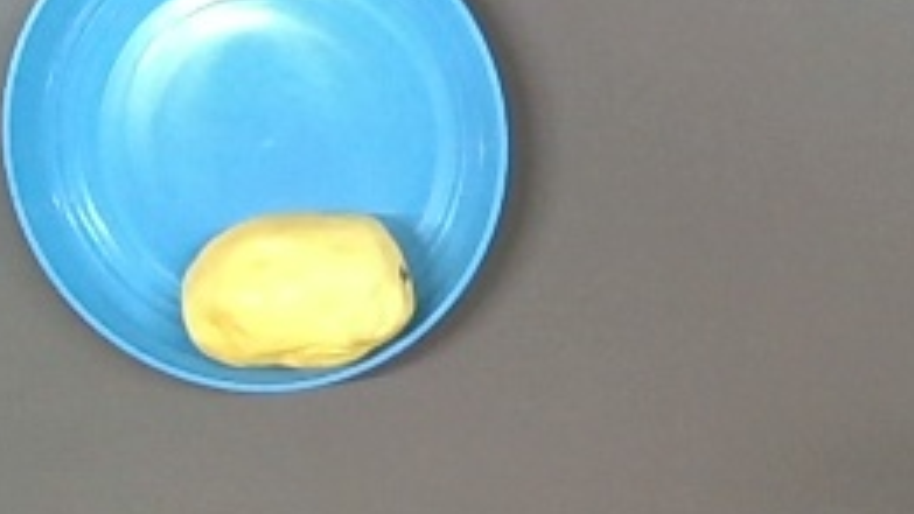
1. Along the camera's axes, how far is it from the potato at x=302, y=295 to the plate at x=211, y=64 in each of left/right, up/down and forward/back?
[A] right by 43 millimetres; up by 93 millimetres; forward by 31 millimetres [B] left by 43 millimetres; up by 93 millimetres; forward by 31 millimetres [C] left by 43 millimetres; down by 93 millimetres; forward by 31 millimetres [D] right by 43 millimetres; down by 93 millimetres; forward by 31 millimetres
B
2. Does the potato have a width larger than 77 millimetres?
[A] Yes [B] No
B
